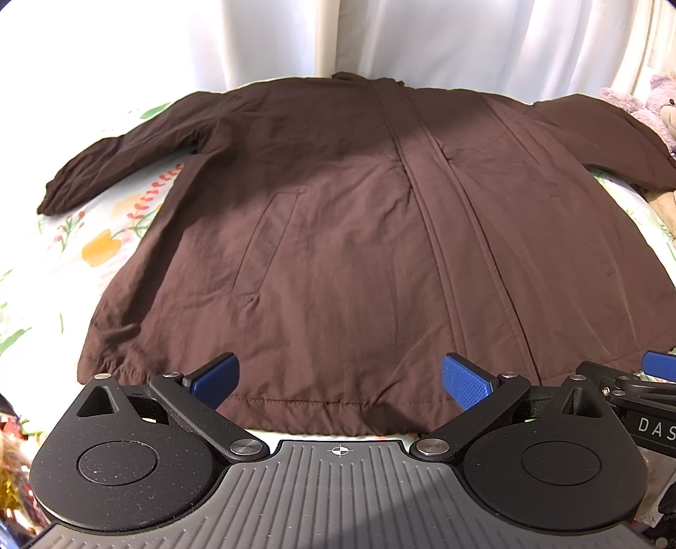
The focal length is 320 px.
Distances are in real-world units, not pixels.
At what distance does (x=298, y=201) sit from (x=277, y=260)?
79mm

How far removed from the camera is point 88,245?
0.998 ft

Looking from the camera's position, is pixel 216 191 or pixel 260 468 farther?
pixel 216 191

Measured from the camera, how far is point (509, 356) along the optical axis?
22.5 centimetres

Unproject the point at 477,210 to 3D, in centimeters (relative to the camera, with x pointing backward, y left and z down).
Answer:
(-31.8, -14.9, -7.2)

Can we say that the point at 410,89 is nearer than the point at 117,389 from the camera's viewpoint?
No

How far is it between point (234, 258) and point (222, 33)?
0.583m

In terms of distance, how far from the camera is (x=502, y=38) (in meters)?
0.480

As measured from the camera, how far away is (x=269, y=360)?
22.2 centimetres

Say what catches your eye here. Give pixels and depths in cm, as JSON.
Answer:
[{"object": "dark brown jacket", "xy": [347, 236], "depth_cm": 29.3}, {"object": "floral bed sheet", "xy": [101, 249], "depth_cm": 30.1}]

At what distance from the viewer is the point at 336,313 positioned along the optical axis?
9.70 inches

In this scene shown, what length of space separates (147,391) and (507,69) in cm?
83.1

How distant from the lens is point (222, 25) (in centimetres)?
47.7

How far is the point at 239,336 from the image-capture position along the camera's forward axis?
0.231 m

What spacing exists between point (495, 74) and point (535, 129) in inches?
10.78

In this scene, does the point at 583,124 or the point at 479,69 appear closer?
the point at 583,124

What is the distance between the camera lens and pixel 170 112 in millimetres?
452

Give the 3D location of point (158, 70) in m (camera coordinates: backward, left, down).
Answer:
(-0.539, 0.451, -0.500)
